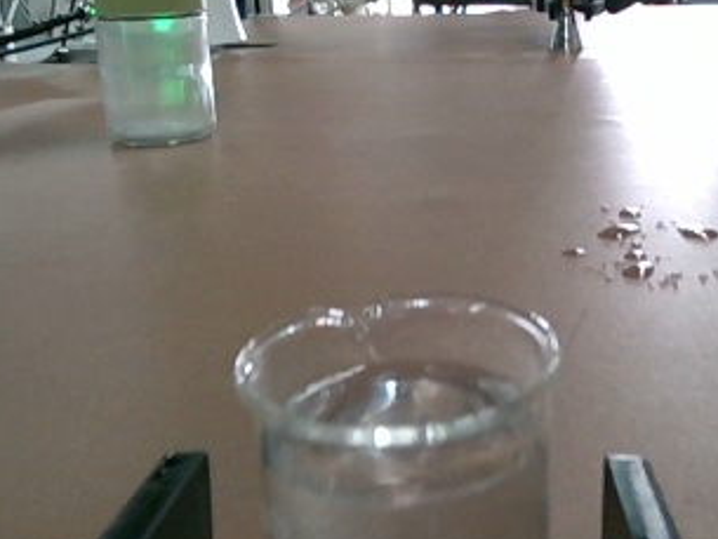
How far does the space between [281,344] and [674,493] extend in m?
0.093

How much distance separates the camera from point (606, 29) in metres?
1.221

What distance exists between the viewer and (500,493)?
5.43 inches

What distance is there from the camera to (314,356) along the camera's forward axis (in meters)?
0.173

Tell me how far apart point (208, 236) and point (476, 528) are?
0.286 m

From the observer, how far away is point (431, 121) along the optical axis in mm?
625

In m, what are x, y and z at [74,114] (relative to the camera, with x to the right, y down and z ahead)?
(-0.215, -0.120, 0.714)

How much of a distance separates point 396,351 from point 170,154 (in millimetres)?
416

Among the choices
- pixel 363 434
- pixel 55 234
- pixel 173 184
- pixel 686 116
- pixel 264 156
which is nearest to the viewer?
pixel 363 434

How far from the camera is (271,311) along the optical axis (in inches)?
12.53

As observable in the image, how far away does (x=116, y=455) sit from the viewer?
236 millimetres

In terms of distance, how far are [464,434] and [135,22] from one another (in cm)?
49.3

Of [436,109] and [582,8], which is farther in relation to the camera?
[582,8]

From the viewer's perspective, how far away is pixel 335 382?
169 millimetres

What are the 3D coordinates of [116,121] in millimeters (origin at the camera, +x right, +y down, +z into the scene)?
(-154, -96, 598)

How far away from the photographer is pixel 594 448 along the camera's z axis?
0.218 m

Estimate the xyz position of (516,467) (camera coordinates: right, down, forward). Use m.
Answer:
(0.024, 0.030, 0.140)

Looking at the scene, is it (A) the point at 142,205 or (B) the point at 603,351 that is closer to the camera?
(B) the point at 603,351

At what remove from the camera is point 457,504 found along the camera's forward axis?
5.31 inches

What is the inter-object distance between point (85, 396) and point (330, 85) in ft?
1.923

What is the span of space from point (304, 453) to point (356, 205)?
30.9cm

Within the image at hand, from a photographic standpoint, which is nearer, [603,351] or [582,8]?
[603,351]

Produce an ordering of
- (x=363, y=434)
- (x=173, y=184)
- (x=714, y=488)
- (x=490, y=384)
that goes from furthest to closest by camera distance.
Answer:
1. (x=173, y=184)
2. (x=714, y=488)
3. (x=490, y=384)
4. (x=363, y=434)
